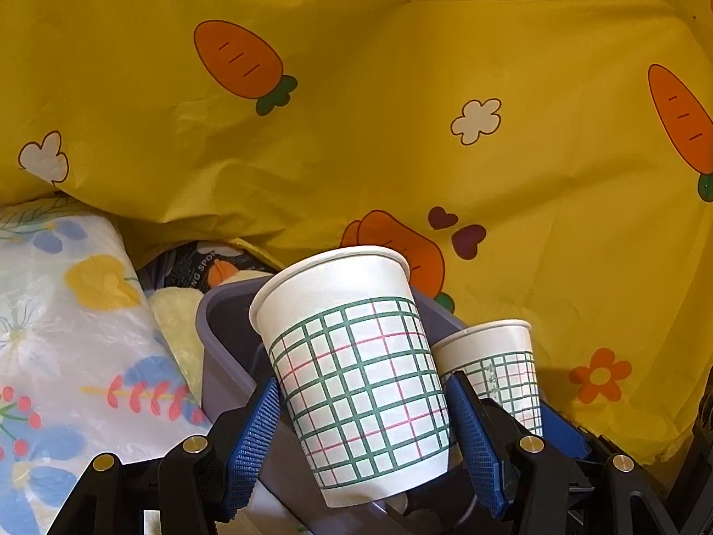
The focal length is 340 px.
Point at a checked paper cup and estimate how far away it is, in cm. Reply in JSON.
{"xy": [338, 325], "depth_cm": 10.0}
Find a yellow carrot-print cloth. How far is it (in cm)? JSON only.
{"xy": [573, 134], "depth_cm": 28.4}
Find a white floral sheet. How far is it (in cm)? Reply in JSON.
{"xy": [88, 363], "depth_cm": 17.8}
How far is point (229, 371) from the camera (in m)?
0.156
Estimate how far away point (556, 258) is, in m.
0.348
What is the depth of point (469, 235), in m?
0.405
